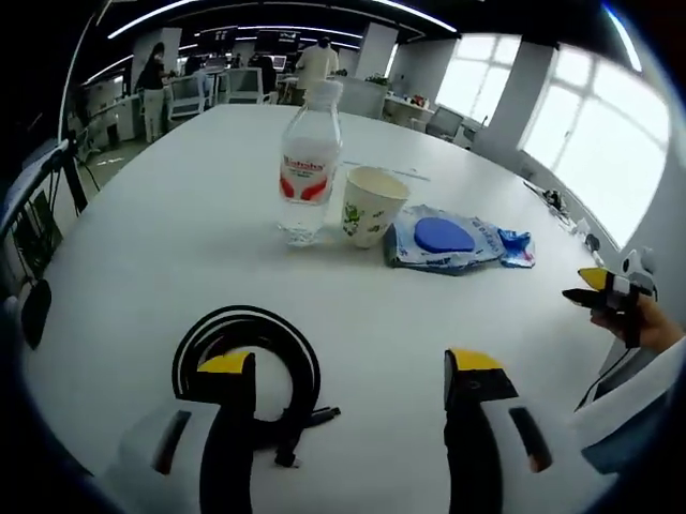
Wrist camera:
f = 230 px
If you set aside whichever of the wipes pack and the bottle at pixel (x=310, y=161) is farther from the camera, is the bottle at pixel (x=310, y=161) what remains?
yes
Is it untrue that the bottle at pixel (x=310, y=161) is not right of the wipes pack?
no
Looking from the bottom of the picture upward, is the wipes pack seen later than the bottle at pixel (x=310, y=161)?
no
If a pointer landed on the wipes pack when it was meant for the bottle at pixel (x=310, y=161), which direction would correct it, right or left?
left
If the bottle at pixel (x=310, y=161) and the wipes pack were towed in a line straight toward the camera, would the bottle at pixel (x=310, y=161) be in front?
yes
